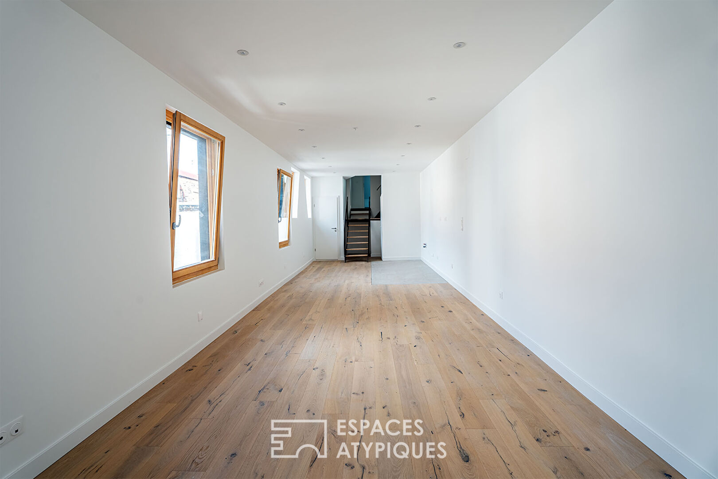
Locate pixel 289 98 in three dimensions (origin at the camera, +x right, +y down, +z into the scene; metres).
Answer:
(-0.73, -1.49, 3.60)

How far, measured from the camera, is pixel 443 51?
2.63m

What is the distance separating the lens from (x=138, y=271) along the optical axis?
8.35 ft

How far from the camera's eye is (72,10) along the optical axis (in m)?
2.03

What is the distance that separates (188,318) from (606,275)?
3.42m

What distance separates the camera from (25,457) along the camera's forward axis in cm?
170

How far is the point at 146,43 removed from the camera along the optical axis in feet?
8.03

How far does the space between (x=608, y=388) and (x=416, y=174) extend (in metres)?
8.49

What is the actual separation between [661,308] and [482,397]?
1231 mm

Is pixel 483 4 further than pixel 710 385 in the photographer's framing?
Yes

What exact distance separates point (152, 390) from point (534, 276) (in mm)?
3384

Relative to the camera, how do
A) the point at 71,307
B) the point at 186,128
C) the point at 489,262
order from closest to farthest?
the point at 71,307 < the point at 186,128 < the point at 489,262

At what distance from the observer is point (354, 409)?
2.32 meters

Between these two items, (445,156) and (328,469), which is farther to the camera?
(445,156)

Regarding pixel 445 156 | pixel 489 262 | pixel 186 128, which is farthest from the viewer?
pixel 445 156

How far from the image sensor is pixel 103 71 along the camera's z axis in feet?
7.45

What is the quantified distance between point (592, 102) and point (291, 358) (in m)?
3.16

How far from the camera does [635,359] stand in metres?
1.98

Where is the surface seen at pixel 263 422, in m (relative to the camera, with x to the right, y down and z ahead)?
(-0.61, 1.18, 2.18)

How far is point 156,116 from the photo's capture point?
2822 mm

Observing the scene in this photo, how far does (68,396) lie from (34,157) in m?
1.34

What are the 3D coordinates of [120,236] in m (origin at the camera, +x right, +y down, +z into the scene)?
(-1.66, -0.02, 2.38)

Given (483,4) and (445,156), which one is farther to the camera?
(445,156)
